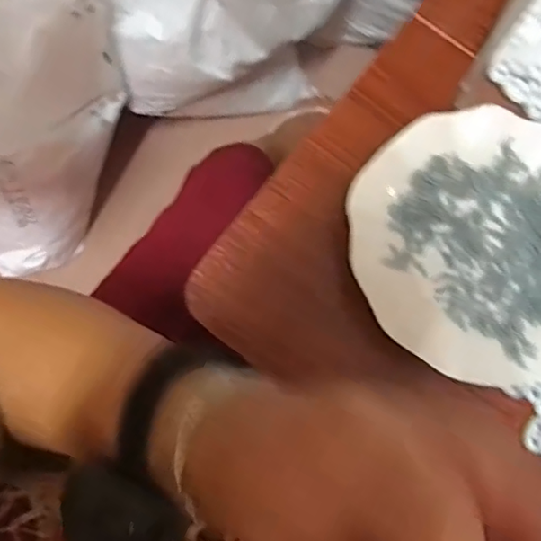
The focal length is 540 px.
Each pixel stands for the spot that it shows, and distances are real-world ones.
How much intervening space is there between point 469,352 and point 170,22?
54.8 centimetres

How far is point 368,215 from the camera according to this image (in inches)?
14.66

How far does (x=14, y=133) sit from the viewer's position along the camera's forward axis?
679 mm

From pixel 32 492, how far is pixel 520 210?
1.167 feet

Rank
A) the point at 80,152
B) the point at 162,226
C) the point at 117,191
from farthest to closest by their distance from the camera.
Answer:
the point at 117,191 > the point at 80,152 > the point at 162,226

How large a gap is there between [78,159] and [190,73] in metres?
0.198

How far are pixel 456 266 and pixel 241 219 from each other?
15.2 cm

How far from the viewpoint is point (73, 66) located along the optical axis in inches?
26.33

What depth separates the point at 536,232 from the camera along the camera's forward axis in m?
0.393

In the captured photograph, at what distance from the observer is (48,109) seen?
2.259ft

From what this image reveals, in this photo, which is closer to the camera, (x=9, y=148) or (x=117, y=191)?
(x=9, y=148)

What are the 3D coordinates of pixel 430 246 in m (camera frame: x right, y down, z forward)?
(0.110, -0.017, 0.386)

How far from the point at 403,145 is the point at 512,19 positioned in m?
0.129

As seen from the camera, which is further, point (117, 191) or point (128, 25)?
point (117, 191)

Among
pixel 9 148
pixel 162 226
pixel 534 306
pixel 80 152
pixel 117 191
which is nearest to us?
pixel 534 306

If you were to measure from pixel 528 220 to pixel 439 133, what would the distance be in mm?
88

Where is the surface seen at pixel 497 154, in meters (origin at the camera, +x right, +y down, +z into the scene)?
(0.159, -0.082, 0.397)

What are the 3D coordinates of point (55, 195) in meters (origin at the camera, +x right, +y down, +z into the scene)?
(-0.309, -0.108, 0.760)

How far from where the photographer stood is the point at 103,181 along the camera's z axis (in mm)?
940

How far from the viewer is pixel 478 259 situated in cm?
38.6

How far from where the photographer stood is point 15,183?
71.8 centimetres

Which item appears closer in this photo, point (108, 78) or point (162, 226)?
point (162, 226)

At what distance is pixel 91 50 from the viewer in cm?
66.4
